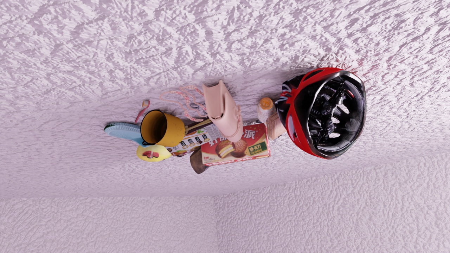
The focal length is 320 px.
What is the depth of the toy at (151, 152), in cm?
123.0
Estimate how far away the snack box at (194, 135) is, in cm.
106.0
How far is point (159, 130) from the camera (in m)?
0.919
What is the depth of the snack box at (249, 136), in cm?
113.2
